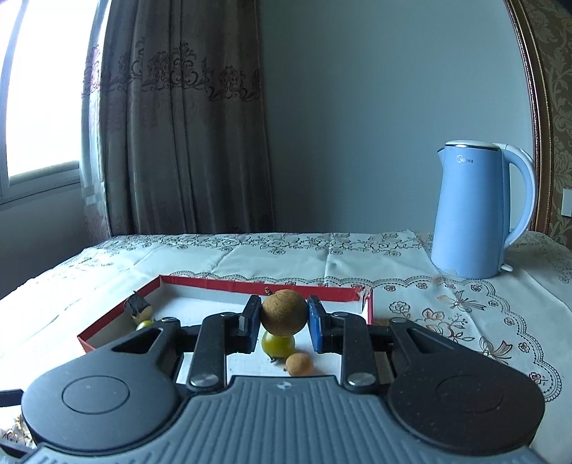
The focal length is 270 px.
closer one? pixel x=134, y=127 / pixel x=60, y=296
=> Pixel x=60, y=296 is closer to the camera.
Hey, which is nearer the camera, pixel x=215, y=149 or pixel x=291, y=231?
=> Pixel x=215, y=149 is nearer the lens.
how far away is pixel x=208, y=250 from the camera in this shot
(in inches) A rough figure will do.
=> Roughly 23 in from the viewpoint.
